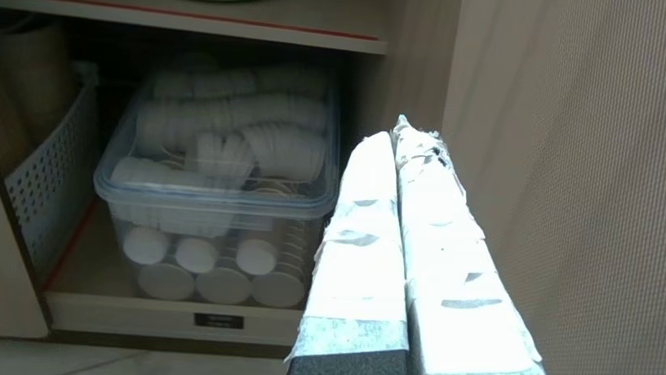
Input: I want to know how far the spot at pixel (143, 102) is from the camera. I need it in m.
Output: 0.781 meters.
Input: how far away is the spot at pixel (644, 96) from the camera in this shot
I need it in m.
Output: 0.174 meters.
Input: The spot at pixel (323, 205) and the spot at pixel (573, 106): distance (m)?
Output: 0.455 meters.
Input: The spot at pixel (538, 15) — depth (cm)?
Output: 24.2 centimeters.
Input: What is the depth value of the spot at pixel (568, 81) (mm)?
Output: 218 millimeters.
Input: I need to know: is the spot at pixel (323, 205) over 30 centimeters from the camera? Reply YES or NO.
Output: YES.
